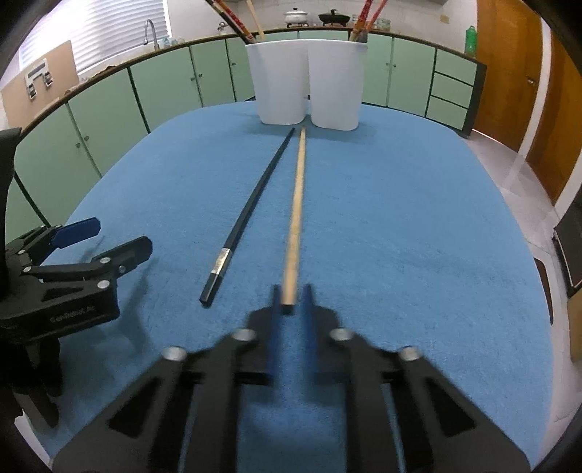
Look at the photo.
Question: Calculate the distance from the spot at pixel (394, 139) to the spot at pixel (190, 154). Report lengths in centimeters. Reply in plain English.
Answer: The spot at pixel (190, 154) lies at a distance from the spot at pixel (394, 139) of about 26.5 cm.

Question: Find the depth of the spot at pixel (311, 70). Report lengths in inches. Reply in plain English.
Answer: The spot at pixel (311, 70) has a depth from the camera of 8.2 in.

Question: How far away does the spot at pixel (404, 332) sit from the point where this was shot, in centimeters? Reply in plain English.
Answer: The range from the camera to the spot at pixel (404, 332) is 10.8 cm.

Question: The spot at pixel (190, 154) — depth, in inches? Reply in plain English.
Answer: From where the picture was taken, the spot at pixel (190, 154) is about 9.9 in away.

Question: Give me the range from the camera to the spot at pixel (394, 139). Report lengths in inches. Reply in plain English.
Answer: Along the camera's viewing axis, the spot at pixel (394, 139) is 9.8 in out.

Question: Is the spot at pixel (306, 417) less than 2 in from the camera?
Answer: No.

